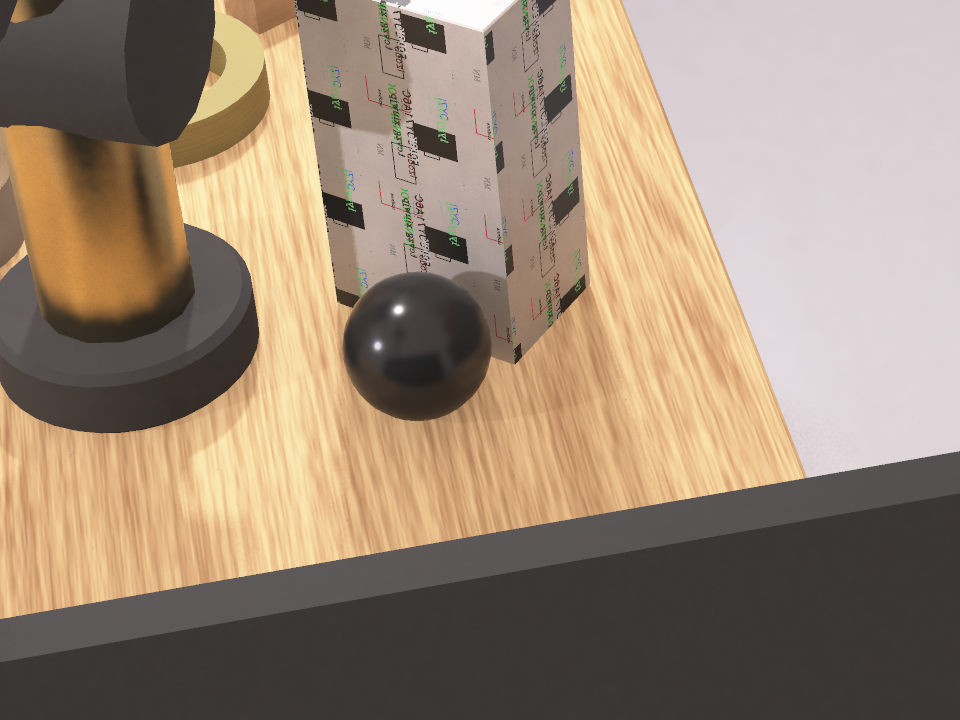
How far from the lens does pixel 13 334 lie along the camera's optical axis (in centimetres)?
131.3

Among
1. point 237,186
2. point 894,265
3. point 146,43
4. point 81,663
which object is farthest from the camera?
point 894,265

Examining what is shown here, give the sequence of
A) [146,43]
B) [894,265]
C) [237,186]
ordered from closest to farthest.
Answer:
[146,43] → [237,186] → [894,265]

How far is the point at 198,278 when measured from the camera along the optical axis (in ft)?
4.379

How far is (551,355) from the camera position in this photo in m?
1.326

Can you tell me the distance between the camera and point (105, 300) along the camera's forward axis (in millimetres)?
1287

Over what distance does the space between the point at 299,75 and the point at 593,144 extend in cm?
17.2

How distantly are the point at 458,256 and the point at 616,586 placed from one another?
371 mm

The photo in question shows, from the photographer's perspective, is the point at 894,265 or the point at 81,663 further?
the point at 894,265

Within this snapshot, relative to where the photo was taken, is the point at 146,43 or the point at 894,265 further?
the point at 894,265

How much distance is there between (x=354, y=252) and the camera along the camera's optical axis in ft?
4.391

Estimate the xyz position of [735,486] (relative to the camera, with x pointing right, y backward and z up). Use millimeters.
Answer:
(111, -1248, -55)

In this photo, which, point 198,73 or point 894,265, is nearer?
point 198,73

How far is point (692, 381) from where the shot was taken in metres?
1.304

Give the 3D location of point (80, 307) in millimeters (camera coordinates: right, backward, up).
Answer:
(-179, -1291, 24)

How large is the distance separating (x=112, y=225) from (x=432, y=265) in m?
0.149

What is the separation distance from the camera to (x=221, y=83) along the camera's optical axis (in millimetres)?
1477

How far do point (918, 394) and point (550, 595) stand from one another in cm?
158.9

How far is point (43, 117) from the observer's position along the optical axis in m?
1.214

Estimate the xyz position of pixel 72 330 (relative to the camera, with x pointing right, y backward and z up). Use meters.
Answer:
(-0.185, -1.304, 0.013)

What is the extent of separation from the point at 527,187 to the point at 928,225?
145.5 centimetres

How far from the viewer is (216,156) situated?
1.469 m

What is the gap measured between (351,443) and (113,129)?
0.185 meters
